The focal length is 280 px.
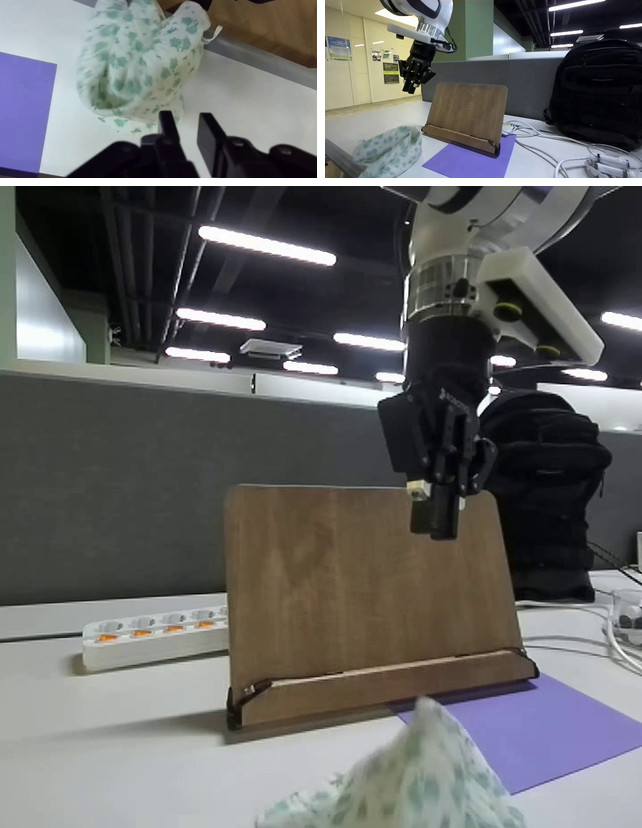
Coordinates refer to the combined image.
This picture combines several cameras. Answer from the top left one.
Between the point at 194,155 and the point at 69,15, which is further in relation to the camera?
the point at 194,155

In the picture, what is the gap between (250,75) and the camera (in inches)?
18.67

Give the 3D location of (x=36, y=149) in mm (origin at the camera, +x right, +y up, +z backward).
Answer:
(-161, -80, -360)

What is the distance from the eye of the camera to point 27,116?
35.2 cm

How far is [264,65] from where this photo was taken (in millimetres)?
484

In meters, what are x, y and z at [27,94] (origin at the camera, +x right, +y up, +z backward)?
(-0.167, -0.008, -0.351)

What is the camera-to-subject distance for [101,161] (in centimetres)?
10.9

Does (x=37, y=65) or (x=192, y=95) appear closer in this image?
(x=37, y=65)

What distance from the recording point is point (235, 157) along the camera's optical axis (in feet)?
0.39

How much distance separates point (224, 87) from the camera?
0.46 meters

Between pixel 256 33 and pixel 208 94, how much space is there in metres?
1.00

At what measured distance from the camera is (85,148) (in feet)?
1.26

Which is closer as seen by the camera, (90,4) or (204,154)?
(204,154)

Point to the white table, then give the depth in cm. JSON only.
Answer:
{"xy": [258, 110], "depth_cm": 48.8}

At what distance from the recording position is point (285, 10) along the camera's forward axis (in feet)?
4.55

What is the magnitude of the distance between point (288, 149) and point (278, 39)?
4.550 ft

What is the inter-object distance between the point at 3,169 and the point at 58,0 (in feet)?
0.75

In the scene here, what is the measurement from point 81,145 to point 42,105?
0.247 feet
